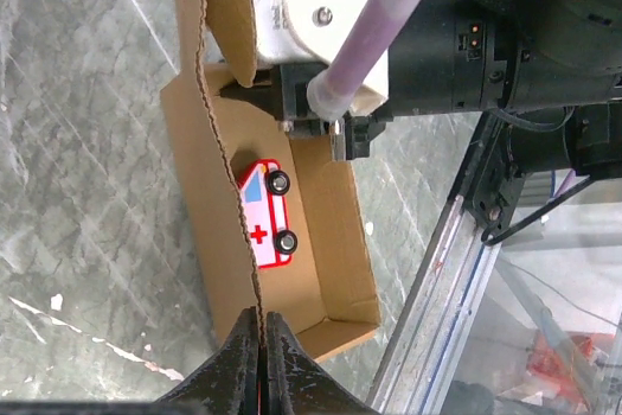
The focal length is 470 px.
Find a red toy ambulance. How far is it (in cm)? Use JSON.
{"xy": [265, 182], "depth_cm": 30.4}
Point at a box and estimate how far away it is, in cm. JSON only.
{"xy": [324, 294], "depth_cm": 35.3}
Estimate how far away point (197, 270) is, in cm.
30.1
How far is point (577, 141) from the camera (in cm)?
41.2
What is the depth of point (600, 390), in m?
0.662
